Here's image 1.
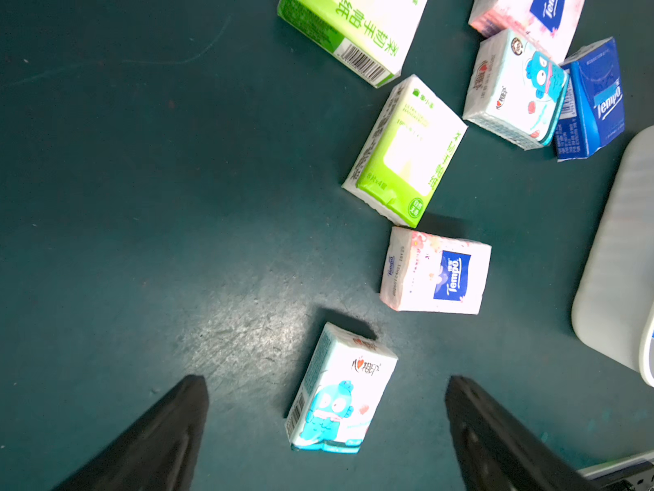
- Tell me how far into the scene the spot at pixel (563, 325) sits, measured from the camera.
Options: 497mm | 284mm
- 284mm
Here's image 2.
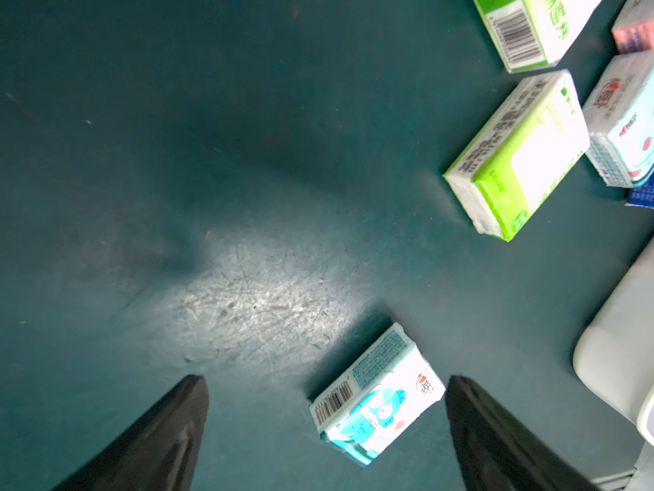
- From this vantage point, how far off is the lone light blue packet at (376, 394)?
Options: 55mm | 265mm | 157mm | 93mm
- 157mm
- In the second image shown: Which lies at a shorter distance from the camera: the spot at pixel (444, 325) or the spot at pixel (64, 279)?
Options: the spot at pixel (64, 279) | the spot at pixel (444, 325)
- the spot at pixel (64, 279)
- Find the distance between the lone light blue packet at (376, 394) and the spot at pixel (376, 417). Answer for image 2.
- 16mm
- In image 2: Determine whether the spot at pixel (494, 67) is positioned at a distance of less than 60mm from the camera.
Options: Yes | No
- No
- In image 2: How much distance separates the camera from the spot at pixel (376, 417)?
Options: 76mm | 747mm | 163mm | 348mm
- 163mm
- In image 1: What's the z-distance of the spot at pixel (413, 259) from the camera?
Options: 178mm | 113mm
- 178mm
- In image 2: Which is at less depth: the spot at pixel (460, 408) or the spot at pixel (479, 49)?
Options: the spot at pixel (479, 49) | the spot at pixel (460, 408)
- the spot at pixel (460, 408)
